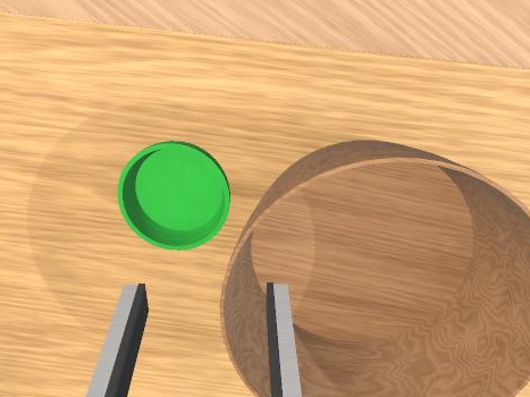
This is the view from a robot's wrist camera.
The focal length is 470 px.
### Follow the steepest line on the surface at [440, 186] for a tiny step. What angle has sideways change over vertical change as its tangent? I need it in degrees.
90 degrees

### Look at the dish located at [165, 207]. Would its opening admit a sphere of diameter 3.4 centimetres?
Yes

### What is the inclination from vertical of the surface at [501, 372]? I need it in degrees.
5 degrees

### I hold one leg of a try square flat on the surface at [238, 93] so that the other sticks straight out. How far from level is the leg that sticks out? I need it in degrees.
90 degrees

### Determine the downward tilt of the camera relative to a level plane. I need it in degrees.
70 degrees

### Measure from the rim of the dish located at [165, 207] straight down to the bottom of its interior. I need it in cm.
1.5 centimetres

